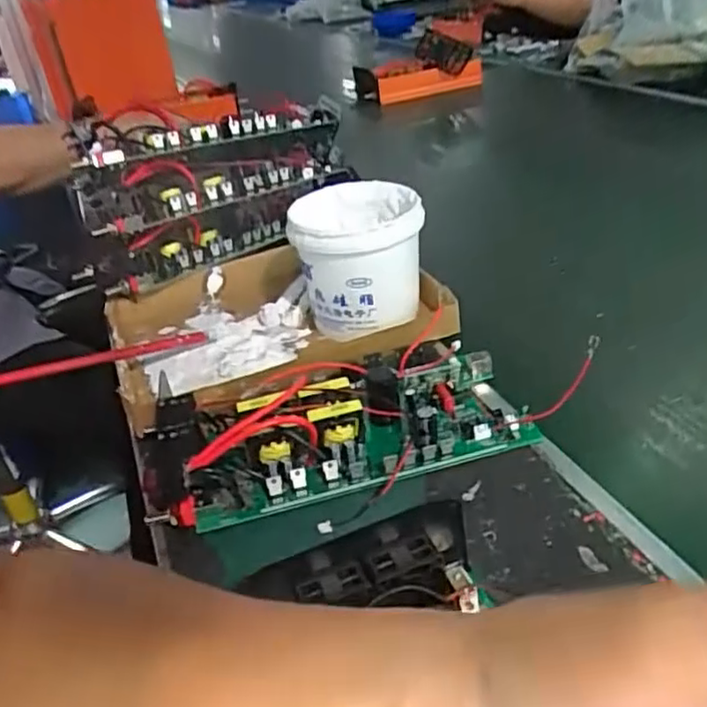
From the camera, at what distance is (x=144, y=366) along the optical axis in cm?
65.4

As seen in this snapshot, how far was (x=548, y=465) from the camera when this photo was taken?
1.551 feet

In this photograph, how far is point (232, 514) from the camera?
458 mm

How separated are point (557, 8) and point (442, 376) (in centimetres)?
200.3

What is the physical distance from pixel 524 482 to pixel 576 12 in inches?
84.85

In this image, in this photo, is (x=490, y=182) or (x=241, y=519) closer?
(x=241, y=519)

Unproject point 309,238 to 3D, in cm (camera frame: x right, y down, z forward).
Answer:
(-3.8, -10.0, 58.1)

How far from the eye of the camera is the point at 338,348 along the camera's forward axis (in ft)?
1.973

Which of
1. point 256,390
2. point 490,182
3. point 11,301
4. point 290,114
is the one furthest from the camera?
point 490,182

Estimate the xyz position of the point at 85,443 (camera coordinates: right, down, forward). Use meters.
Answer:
(-0.478, 0.161, 1.187)

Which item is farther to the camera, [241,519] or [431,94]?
[431,94]

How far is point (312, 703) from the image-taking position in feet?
0.683

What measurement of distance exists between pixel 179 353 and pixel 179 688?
44.1 cm

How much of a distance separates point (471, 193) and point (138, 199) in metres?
0.647

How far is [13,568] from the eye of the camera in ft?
0.933

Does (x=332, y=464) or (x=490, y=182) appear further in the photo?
(x=490, y=182)

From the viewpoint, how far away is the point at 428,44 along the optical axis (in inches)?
62.81

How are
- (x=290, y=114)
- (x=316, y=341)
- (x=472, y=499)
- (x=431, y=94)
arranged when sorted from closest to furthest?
(x=472, y=499), (x=316, y=341), (x=290, y=114), (x=431, y=94)

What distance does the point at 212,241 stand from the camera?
2.481 feet

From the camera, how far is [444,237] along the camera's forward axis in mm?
1258

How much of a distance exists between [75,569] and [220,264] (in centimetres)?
50.7

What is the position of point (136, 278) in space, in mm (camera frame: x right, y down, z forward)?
(-229, -79, 702)

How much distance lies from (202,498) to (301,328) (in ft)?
0.813
